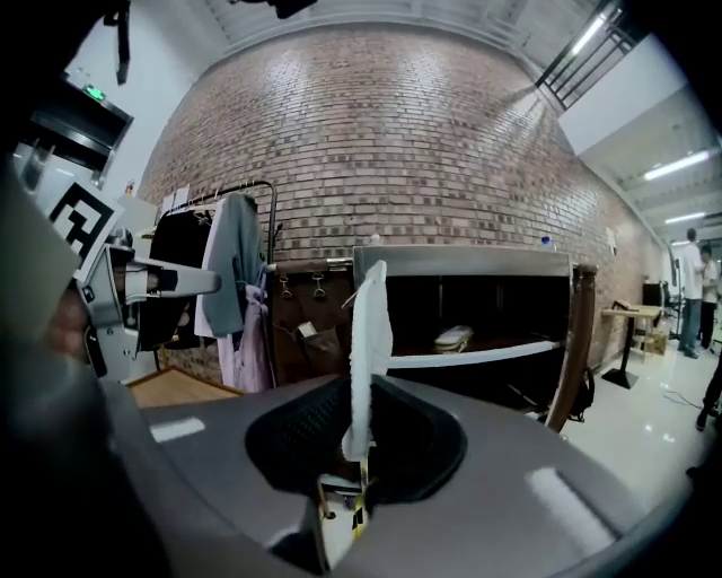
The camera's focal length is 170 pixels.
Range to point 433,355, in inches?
17.7 in.

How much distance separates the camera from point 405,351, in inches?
19.4 in.

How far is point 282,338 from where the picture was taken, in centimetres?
45.8 cm.

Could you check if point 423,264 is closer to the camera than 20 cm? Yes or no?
No.

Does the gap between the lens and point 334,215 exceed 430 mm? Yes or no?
Yes.

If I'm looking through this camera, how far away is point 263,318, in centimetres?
60.5 cm.

